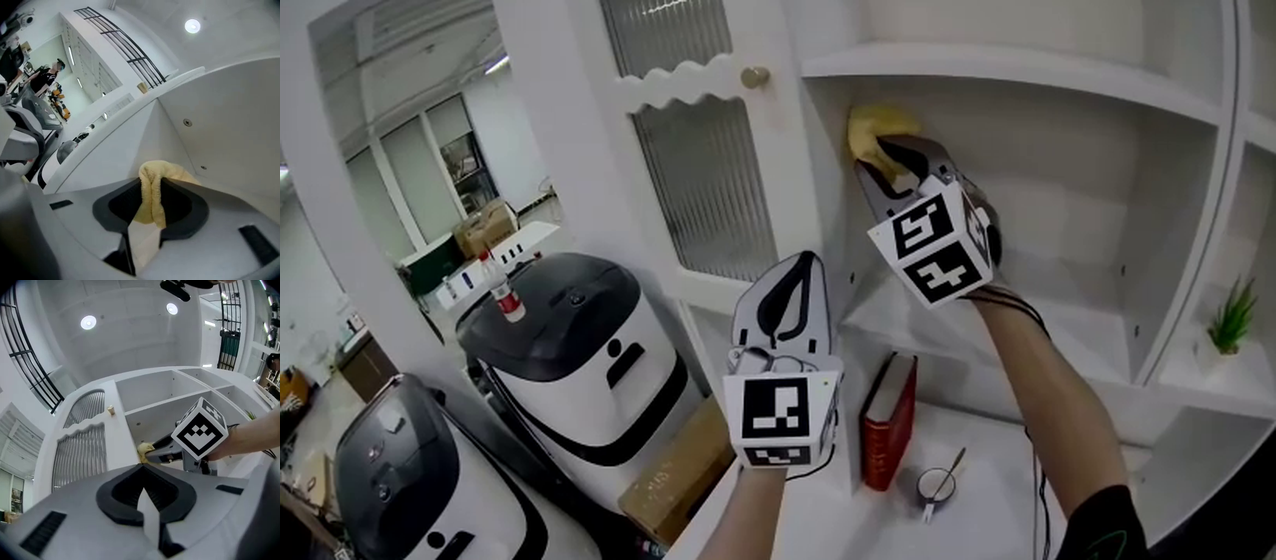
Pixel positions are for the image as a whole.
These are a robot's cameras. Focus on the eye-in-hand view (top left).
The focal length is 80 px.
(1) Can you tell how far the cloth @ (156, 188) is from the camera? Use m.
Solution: 0.092 metres
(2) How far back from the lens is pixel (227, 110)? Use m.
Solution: 0.054 metres
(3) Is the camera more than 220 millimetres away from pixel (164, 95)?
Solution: no
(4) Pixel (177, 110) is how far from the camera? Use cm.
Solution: 11.1 centimetres
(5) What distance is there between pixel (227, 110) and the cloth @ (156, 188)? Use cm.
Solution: 12.1 centimetres
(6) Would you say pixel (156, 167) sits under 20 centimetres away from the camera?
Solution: yes
